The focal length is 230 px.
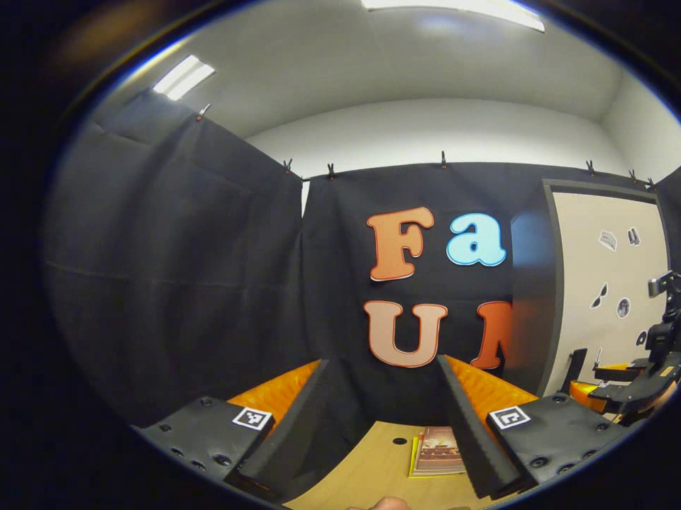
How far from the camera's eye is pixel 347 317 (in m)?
0.932

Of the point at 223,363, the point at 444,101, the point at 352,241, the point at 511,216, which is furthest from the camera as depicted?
the point at 444,101

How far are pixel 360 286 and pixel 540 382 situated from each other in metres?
0.756

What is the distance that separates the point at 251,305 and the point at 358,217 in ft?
2.004

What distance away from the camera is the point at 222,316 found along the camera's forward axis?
61.5 cm

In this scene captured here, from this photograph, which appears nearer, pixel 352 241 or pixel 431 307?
pixel 431 307

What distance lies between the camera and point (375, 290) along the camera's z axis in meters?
0.878

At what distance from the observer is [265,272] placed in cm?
81.9

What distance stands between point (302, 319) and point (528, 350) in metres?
0.846

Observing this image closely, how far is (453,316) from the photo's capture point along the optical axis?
702 mm

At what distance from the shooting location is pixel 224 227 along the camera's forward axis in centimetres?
66.7

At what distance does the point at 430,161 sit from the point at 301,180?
0.650 m

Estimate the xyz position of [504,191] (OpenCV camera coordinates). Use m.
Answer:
(0.652, -0.305, 0.710)

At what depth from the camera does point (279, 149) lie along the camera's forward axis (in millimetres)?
2034

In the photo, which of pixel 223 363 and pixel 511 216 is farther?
pixel 511 216

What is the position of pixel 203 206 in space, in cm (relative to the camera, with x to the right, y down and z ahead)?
(-43.1, -16.4, 58.8)

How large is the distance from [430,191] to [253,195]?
71.9 cm

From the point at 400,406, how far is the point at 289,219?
41.65 inches

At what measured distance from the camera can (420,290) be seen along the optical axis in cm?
78.8

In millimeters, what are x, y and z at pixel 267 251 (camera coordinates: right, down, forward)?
(-284, -14, 839)

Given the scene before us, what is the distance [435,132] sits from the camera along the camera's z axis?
1376mm

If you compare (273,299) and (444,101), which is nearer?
(273,299)

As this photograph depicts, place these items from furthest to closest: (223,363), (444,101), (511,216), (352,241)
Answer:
(444,101)
(352,241)
(511,216)
(223,363)
